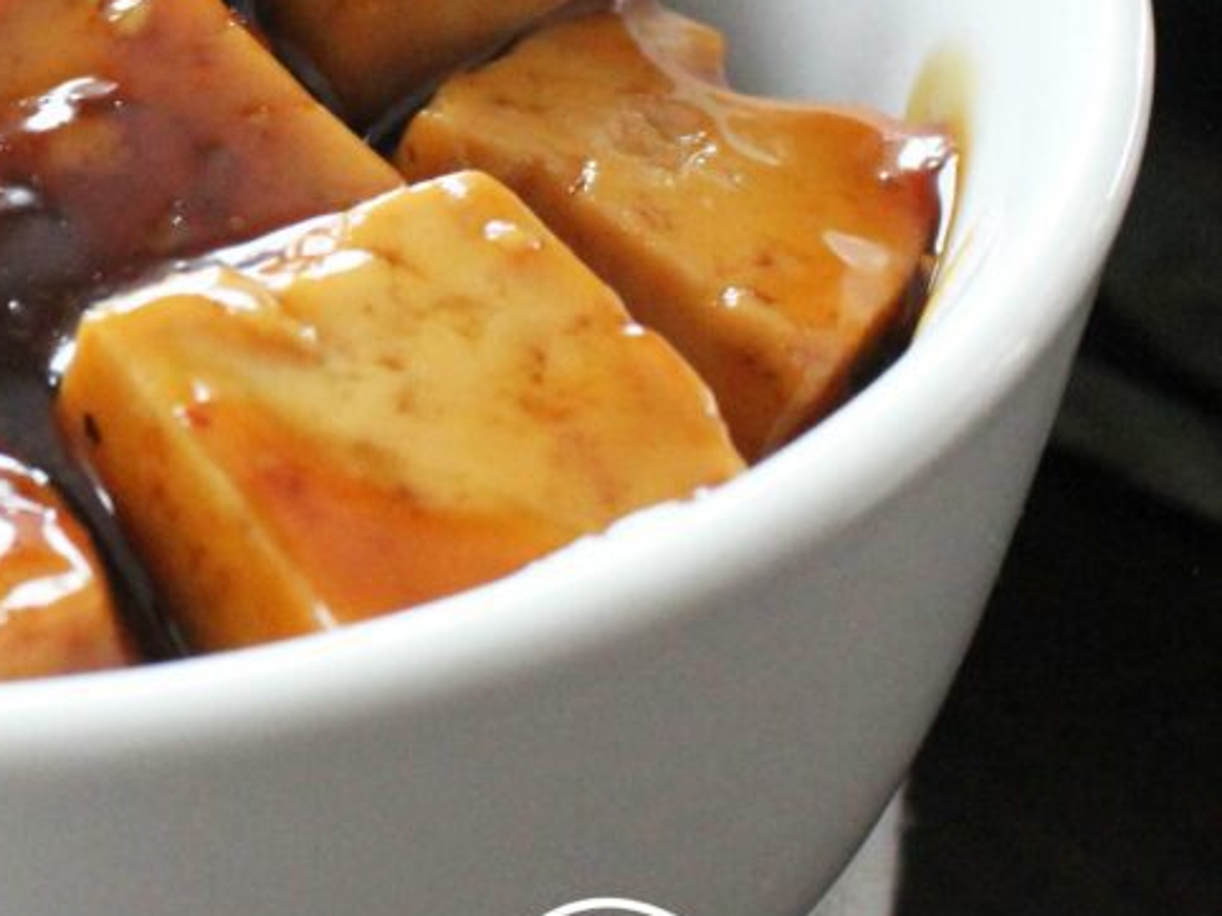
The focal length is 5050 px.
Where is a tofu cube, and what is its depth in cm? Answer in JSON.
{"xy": [378, 413], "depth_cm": 21.8}
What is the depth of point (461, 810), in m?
0.203
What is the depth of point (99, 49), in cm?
23.5
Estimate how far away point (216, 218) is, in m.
0.231
